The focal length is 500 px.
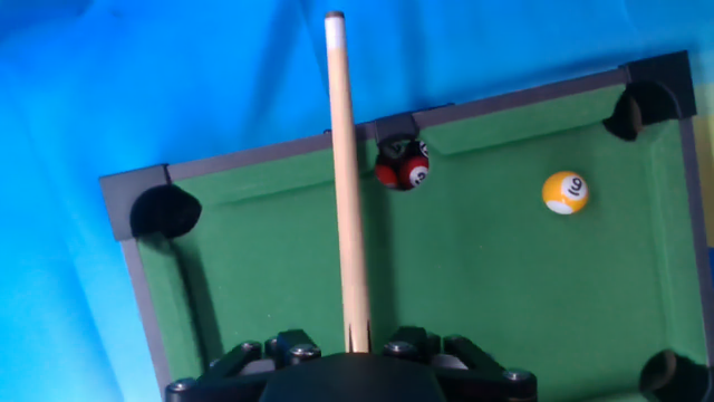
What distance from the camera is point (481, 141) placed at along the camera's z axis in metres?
0.298

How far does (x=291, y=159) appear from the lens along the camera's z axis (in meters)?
0.294

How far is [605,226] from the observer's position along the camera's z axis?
32.3 cm

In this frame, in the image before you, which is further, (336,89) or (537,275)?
(537,275)

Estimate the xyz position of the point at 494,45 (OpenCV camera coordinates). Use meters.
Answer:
(0.096, -0.108, 0.360)

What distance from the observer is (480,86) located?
36.3cm

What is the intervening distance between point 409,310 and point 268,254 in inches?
3.86

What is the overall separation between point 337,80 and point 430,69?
0.105 meters

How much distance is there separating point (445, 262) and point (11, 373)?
33.1 centimetres

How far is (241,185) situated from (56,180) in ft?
0.523

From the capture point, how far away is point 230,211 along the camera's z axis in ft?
1.034

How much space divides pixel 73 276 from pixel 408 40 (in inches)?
11.64

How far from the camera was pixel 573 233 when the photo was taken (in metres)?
0.323

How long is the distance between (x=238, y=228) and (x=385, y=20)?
176 mm

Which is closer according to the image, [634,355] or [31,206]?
[634,355]

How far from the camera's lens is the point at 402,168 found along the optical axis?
1.118 feet

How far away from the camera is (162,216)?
31.6 cm

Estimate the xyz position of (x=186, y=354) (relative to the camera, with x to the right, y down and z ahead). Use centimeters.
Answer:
(-10.5, 9.5, 30.5)

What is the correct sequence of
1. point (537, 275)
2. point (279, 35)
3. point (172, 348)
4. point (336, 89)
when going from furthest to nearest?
point (279, 35)
point (537, 275)
point (172, 348)
point (336, 89)

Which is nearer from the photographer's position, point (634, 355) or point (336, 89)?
point (336, 89)

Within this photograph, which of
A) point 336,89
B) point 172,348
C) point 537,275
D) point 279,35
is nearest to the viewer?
point 336,89

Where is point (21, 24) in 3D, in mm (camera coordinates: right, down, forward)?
(-233, -119, 347)

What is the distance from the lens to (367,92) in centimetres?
36.0
